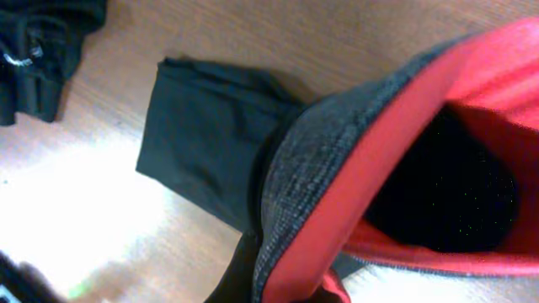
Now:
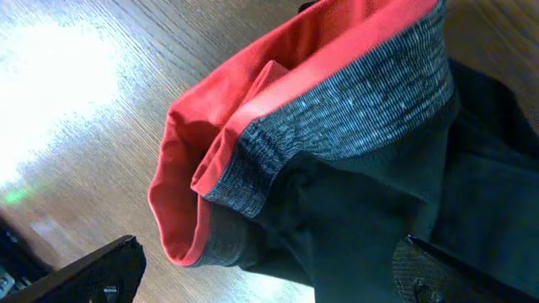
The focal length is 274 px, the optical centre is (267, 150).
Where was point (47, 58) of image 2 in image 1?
[93, 176]
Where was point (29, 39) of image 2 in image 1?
[82, 168]
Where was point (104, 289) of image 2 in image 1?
on the gripper
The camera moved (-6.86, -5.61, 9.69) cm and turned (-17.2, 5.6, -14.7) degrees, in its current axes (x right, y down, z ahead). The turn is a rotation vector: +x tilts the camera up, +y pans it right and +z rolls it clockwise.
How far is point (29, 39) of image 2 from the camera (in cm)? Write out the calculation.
In image 1: (82, 168)
Lens distortion: small
With the camera's turn undone = (82, 168) rotated by (17.2, -5.6, 14.7) degrees = (41, 25)
Disparity in y = 25 - 39 = -14 px
Pixels from centre = 25 - 150 = -125 px
Depth = (focal length * move down - pixels from centre * move ahead) / disparity = (274 * (-5.61) - (-125) * 9.69) / (-14) = (-1537.14 - (-1211.25)) / (-14) = -325.89 / (-14) = 23.3 cm
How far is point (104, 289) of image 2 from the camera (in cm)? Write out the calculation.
In image 1: it moves with the camera, so can't triangulate
Estimated depth ≈ 7.8 cm
